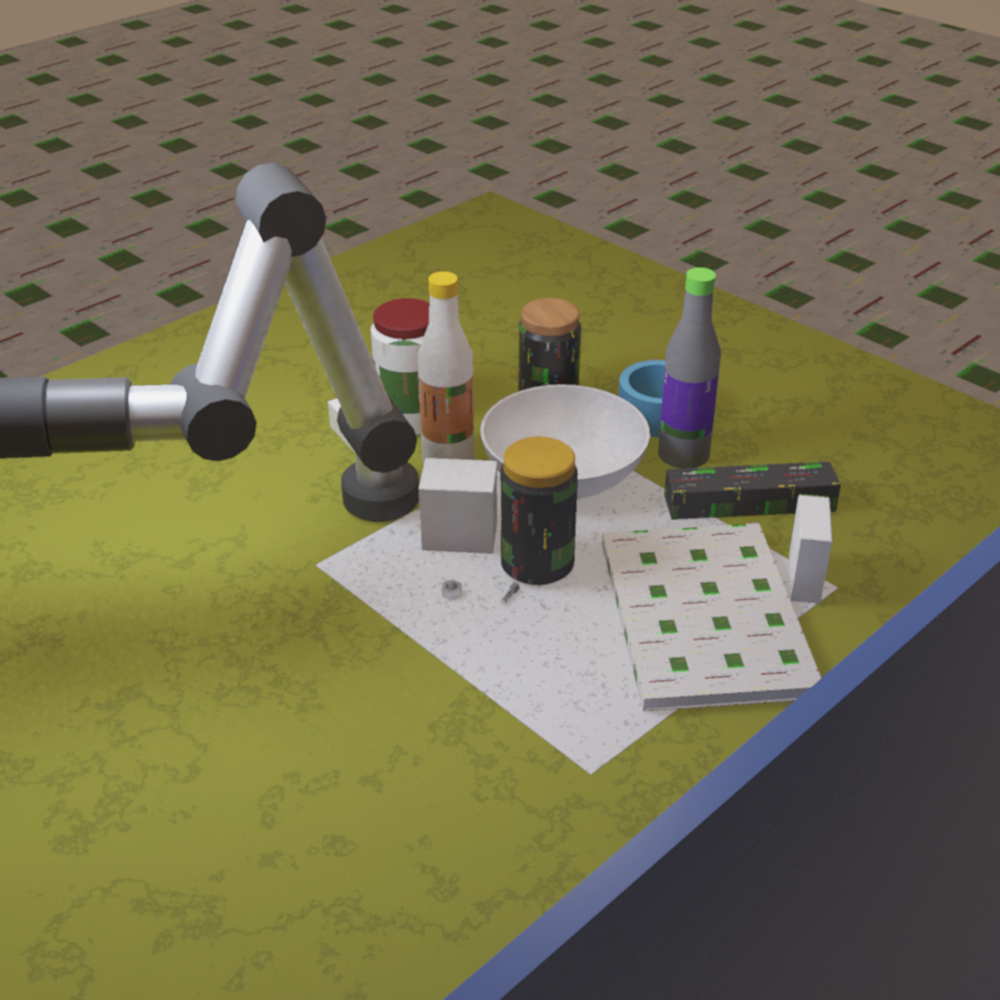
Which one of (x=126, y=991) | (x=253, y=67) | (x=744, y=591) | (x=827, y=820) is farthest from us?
(x=253, y=67)

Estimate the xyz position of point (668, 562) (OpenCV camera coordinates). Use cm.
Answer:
(17.3, 6.4, 140.8)

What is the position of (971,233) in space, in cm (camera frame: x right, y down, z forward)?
(143.2, -81.0, 417.8)

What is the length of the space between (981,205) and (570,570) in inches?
134.44

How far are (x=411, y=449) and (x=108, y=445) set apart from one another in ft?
1.13

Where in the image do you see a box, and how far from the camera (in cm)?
[458, 505], 141.0 cm

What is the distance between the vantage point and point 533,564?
1380mm

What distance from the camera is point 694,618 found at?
4.395ft

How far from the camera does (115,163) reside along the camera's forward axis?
460.8 cm

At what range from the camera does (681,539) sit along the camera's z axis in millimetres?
1439

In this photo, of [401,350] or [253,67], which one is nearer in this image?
[401,350]

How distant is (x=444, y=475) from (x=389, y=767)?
33.7cm

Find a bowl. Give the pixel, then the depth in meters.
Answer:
[576, 422], 1.602 meters

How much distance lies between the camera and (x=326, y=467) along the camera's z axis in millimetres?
1573

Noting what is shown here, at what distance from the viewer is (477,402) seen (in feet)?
5.52

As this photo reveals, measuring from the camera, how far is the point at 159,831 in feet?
3.78

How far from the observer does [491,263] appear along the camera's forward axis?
1977 millimetres

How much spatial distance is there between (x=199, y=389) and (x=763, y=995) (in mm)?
690

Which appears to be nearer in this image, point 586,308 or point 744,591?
point 744,591
